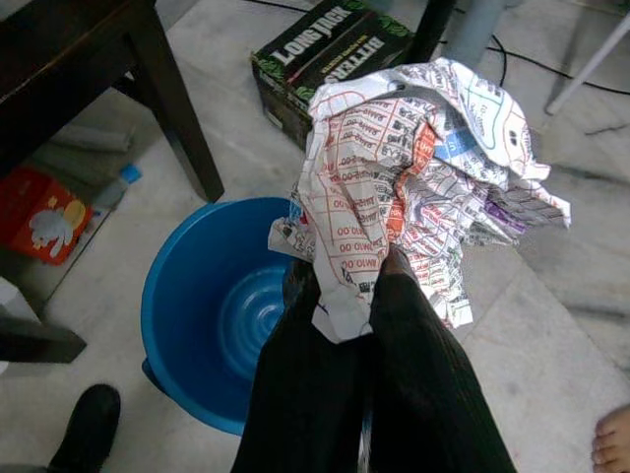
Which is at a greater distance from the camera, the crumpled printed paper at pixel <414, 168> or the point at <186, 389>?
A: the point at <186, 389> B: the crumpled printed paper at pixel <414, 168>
A
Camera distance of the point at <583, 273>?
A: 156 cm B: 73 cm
B
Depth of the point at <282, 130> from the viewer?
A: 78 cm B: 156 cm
A
